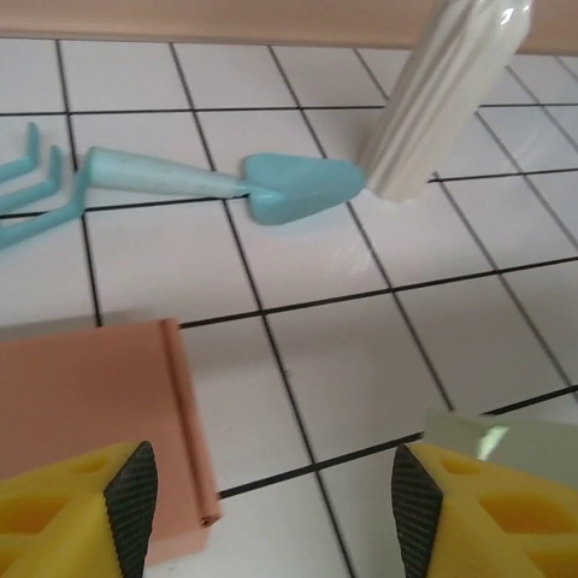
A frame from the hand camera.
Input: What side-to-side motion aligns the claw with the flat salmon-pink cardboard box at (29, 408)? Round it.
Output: My estimate is 0.11m to the left.
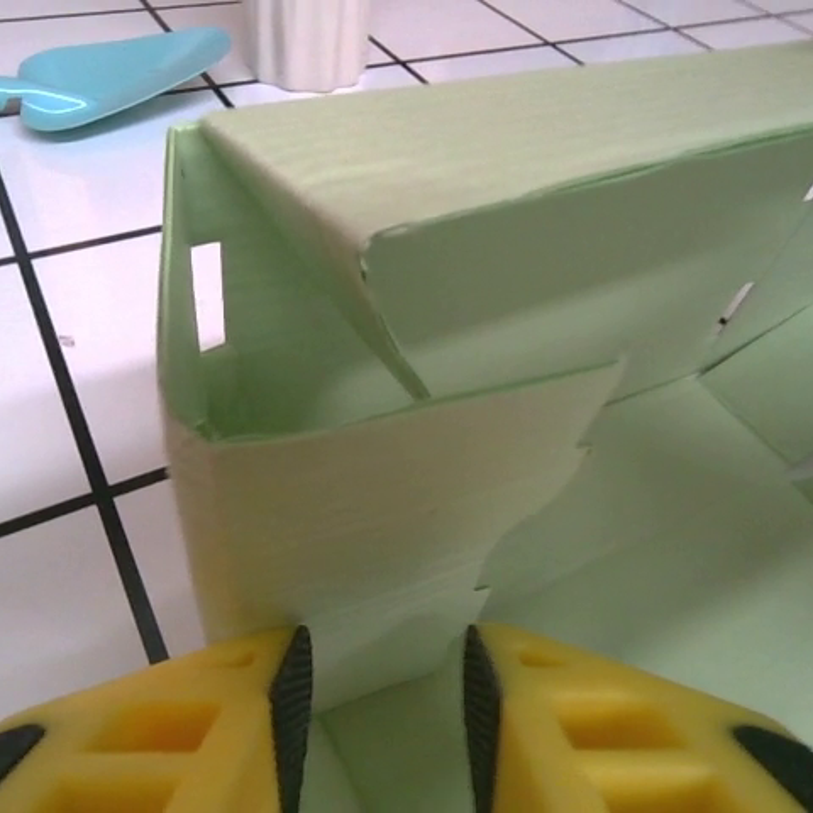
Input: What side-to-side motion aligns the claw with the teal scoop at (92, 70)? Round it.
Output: My estimate is 0.12m to the left.
